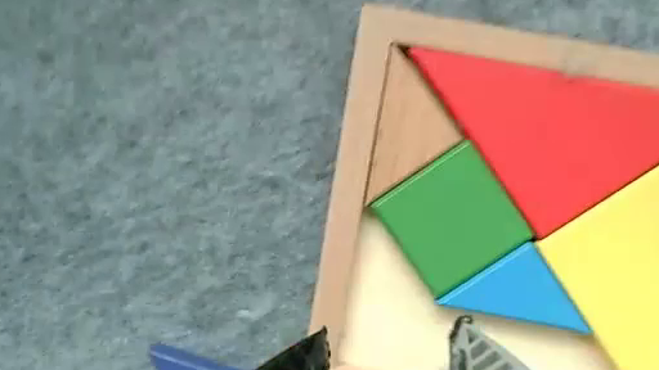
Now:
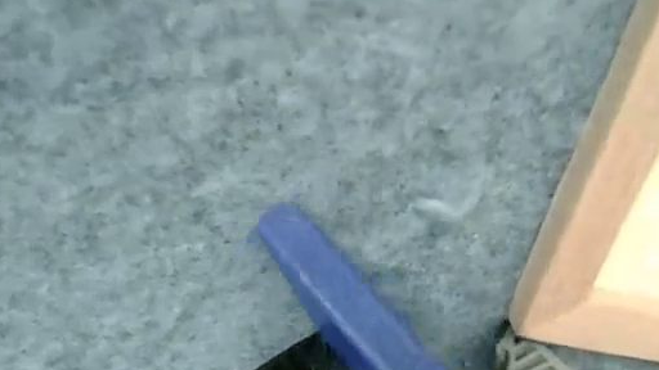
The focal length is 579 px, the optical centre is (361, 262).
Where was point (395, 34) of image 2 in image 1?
[219, 229]
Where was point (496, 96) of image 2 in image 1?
[272, 257]
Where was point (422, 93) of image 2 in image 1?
[235, 256]
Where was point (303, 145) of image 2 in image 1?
[177, 283]
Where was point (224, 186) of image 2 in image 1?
[138, 306]
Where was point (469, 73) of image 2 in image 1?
[257, 246]
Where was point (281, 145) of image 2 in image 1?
[166, 283]
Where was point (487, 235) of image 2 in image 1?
[279, 332]
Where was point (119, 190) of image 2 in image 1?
[84, 308]
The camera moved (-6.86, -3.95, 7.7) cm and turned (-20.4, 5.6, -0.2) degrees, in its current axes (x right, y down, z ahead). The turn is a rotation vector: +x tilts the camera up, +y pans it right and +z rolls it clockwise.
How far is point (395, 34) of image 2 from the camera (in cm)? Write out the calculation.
Match in image 1: (219, 229)
Lens distortion: small
With the camera's turn undone = (219, 229) rotated by (20.4, -5.6, 0.2) degrees = (141, 3)
Disparity in x = 141 − 395 = -254 px
Pixels from centre = 141 − 361 = -220 px
Depth = (focal length × move right − pixels from centre × move ahead) / disparity = (579 × (-6.86) − (-220) × 7.7) / (-254) = (-3971.94 − (-1694)) / (-254) = -2277.94 / (-254) = 9.0 cm
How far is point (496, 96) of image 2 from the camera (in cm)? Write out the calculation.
Match in image 1: (272, 257)
Lens distortion: small
With the camera's turn undone = (272, 257) rotated by (20.4, -5.6, 0.2) degrees = (204, 38)
Disparity in x = 204 − 496 = -292 px
Pixels from centre = 204 − 361 = -157 px
Depth = (focal length × move right − pixels from centre × move ahead) / disparity = (579 × (-6.86) − (-157) × 7.7) / (-292) = (-3971.94 − (-1208.9)) / (-292) = -2763.04 / (-292) = 9.5 cm
